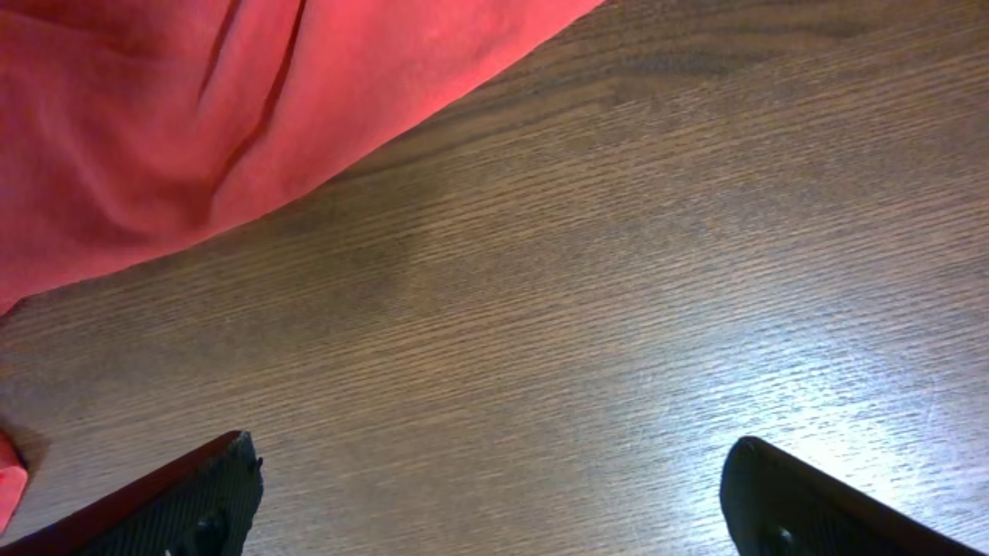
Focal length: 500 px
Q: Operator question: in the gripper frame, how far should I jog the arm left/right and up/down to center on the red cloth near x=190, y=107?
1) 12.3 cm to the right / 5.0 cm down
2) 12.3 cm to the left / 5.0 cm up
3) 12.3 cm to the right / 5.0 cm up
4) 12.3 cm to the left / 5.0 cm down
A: 2) 12.3 cm to the left / 5.0 cm up
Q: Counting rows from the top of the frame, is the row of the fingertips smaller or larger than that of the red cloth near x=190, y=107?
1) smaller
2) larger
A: 2) larger
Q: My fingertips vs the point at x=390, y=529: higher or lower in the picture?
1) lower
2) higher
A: 2) higher
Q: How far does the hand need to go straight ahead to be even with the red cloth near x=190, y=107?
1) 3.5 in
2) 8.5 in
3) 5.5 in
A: 3) 5.5 in
